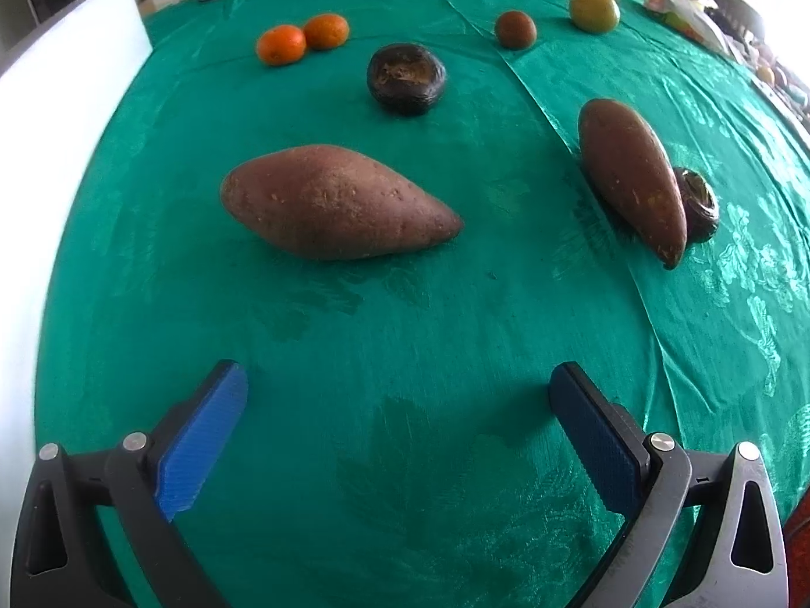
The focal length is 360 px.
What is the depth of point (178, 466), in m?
0.062
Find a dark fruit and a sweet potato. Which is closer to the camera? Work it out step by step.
Dark fruit: pixel (517, 32), depth ≈ 21.2 cm
Sweet potato: pixel (316, 200), depth ≈ 10.6 cm
Depths: 10.6 < 21.2
Answer: sweet potato
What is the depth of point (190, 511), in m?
0.085
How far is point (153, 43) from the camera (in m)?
0.273
